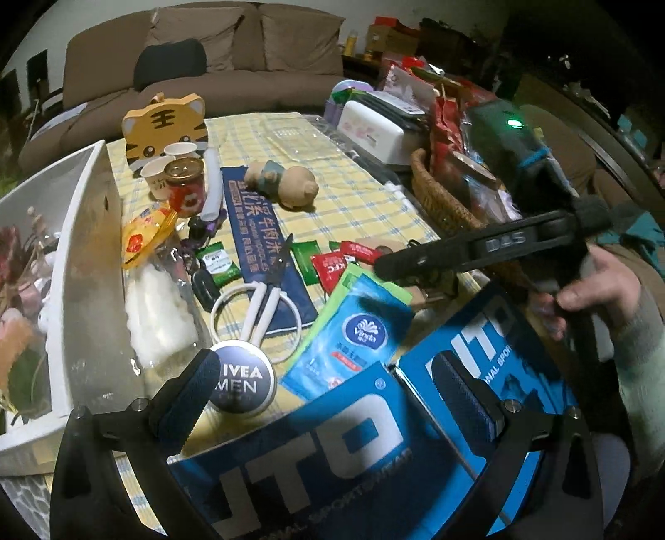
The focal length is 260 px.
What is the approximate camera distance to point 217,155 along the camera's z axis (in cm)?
36.1

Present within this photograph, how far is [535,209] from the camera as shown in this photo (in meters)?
0.12

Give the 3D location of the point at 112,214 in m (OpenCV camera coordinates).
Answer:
(-0.241, -0.070, 0.207)

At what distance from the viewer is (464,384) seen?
79mm

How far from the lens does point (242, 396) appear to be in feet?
0.53

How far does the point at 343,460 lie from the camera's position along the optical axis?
111 millimetres

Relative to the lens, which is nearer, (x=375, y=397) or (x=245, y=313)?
(x=375, y=397)

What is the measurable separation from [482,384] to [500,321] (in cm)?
16.0

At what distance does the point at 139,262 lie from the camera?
18.7 centimetres

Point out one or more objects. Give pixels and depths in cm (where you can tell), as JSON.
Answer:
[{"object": "round Nivea Men tin", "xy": [243, 384], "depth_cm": 16.5}, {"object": "white bin", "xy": [83, 266]}, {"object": "red can", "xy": [185, 187], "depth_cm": 24.4}, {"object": "tiger box", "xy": [166, 125], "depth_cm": 27.8}, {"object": "plush toy", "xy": [287, 185], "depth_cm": 29.6}]

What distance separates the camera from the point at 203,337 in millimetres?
185

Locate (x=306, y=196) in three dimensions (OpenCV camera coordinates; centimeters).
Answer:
(-2.4, -9.7, 30.1)

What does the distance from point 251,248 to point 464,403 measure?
23.4 cm

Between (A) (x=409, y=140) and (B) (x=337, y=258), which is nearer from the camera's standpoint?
(B) (x=337, y=258)

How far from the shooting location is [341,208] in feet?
1.14

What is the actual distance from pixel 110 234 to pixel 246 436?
0.23 meters

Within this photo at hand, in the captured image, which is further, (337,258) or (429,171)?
(429,171)

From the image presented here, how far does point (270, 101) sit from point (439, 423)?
3.864ft
